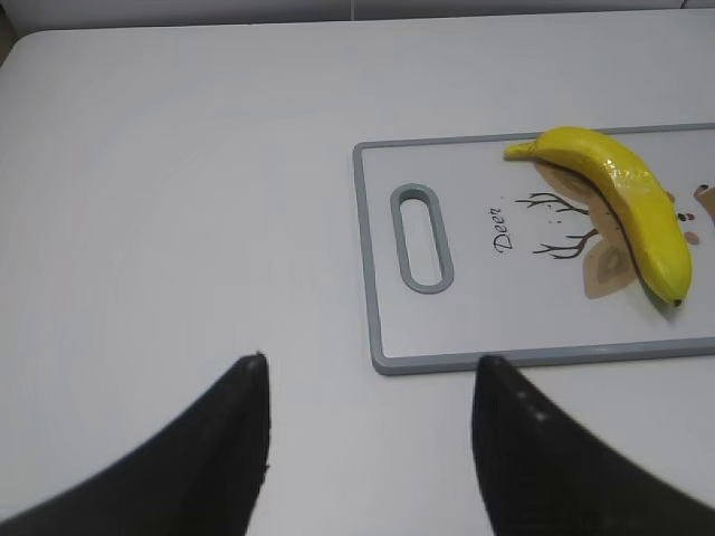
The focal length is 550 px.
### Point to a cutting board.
(369, 279)

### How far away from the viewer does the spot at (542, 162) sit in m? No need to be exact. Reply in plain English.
From the lens, the spot at (542, 162) is about 0.49 metres away.

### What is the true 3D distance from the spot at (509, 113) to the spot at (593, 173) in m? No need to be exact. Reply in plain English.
The actual distance between the spot at (509, 113) and the spot at (593, 173) is close to 0.12 metres.

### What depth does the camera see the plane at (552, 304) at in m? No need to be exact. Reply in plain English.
No plane in view, so I can't say.

